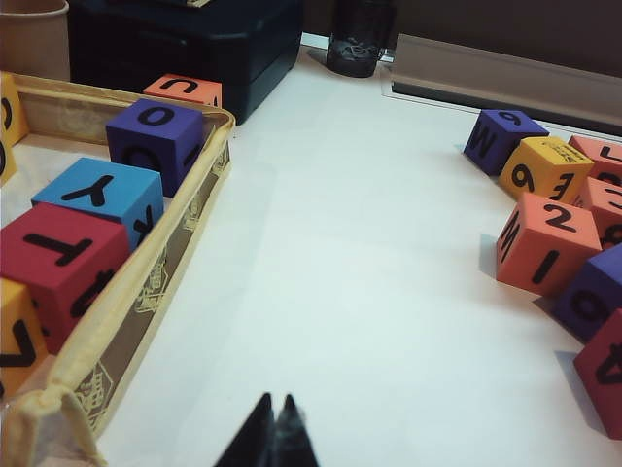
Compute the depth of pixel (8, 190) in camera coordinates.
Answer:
31.5cm
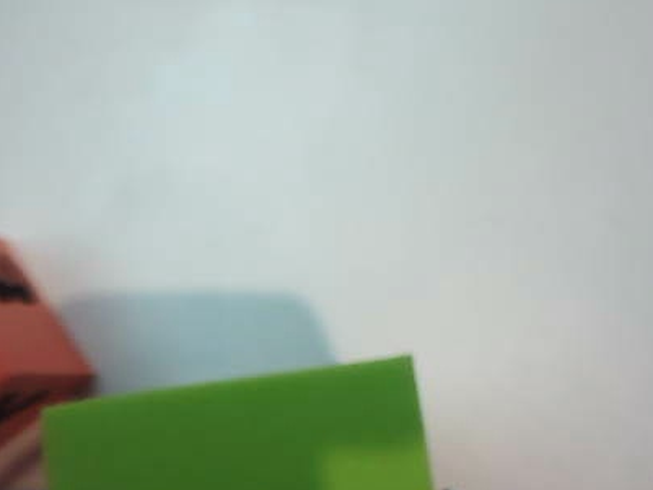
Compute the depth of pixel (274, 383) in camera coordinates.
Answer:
9.9cm
